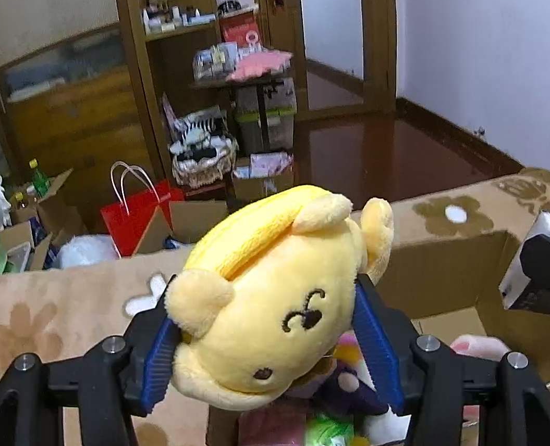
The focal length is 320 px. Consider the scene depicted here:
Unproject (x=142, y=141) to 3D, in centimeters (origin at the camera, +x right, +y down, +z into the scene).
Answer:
(-55.6, -33.5, 123.6)

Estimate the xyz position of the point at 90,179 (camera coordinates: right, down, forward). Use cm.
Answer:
(-82.9, -18.4, 127.1)

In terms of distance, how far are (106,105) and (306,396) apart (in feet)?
4.310

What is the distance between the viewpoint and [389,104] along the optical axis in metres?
2.043

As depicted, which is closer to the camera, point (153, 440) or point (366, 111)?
point (153, 440)

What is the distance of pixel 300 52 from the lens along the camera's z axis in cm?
169.1

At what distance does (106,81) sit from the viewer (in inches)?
42.46

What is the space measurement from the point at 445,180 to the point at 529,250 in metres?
1.473

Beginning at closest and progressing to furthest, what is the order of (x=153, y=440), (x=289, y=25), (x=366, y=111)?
(x=153, y=440)
(x=289, y=25)
(x=366, y=111)

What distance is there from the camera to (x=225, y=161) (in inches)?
48.32

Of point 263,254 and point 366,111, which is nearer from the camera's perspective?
point 263,254

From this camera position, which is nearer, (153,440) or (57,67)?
(153,440)

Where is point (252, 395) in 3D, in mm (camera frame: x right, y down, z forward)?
(-8, 59, 98)

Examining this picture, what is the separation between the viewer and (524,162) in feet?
3.823

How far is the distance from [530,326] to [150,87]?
1254 mm

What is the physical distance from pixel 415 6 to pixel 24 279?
2214 millimetres

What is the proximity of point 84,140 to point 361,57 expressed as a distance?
1.690 meters

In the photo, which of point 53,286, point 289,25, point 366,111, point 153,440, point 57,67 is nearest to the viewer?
point 153,440

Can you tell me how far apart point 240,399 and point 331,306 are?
0.044 metres

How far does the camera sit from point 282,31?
1585 millimetres

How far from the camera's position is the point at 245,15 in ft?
4.471

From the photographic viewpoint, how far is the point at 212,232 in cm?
10.6

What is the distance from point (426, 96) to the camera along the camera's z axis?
176.6 centimetres
